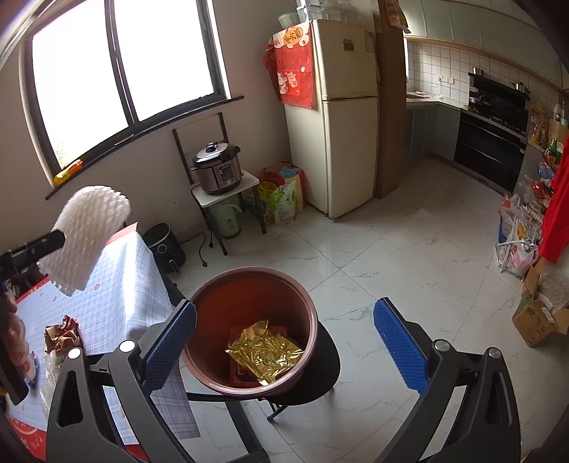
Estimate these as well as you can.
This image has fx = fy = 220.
Given the spot at pixel (352, 190) and the spot at pixel (180, 152), the farther one from the lens is the spot at pixel (352, 190).
Looking at the spot at pixel (351, 141) and the spot at pixel (312, 53), the one further back is the spot at pixel (351, 141).
In camera coordinates, the spot at pixel (442, 172) has a depth of 2.00 metres.
From where the picture was taken, the spot at pixel (328, 225) is about 1.58 metres away.
The spot at pixel (312, 53) and the spot at pixel (180, 152) sit about 1.04 metres from each other.
